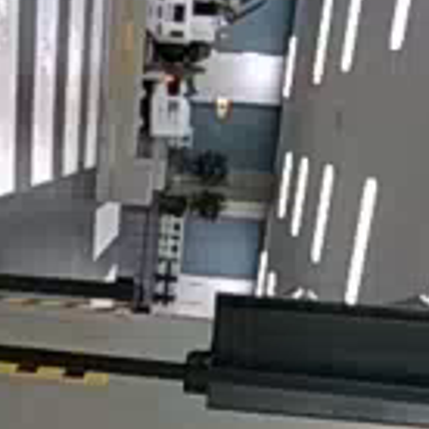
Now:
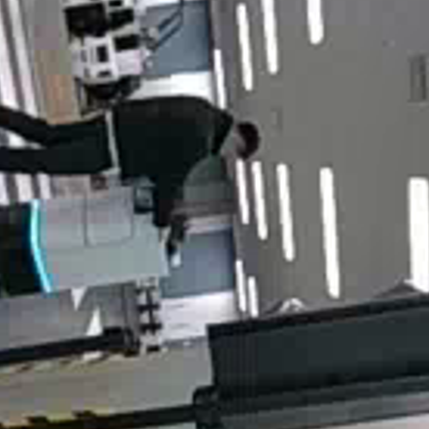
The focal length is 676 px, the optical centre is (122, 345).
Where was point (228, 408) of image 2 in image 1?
[219, 375]
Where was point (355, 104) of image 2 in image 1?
[417, 119]
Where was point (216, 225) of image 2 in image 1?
[250, 212]
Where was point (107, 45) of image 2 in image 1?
[185, 5]
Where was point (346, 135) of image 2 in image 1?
[402, 148]
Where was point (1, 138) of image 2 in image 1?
[59, 74]
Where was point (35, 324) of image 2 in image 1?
[52, 263]
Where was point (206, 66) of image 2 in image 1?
[280, 51]
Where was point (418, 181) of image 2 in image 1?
out of view
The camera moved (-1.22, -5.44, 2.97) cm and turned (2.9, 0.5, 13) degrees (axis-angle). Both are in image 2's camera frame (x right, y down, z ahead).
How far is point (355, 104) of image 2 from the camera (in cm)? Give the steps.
In image 1: (417, 119)
Lens distortion: small
Corrected for the turn = (417, 119) rotated by (-2.9, -0.5, -13) degrees = (352, 99)
Shift in y = 99 - 104 = -5 px, too small to triangulate
Depth ≈ 539.0 cm
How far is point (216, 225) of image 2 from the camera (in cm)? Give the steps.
In image 1: (250, 212)
Lens distortion: small
Corrected for the turn = (250, 212) rotated by (-2.9, -0.5, -13) degrees = (214, 223)
Shift in x = 214 - 216 = -2 px, too small to triangulate
Depth ≈ 1059.6 cm
